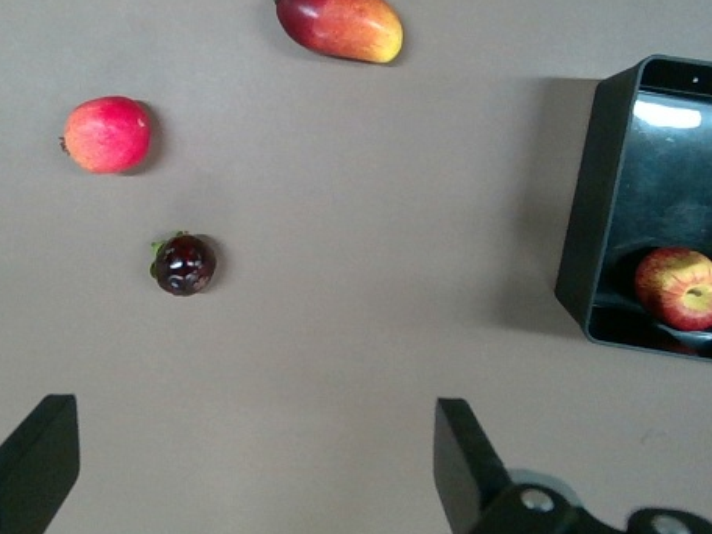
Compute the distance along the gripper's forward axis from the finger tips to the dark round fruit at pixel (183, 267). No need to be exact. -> 42 cm
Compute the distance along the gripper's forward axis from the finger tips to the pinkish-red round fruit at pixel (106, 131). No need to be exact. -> 40 cm
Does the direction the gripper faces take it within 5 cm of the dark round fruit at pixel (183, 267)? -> No
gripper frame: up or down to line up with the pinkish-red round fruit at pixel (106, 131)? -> Up
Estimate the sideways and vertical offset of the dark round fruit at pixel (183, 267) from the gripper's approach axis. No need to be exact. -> Left: 10 cm, then down: 4 cm
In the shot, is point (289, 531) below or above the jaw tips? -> Below
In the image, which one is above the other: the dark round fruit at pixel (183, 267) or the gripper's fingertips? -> The dark round fruit at pixel (183, 267)
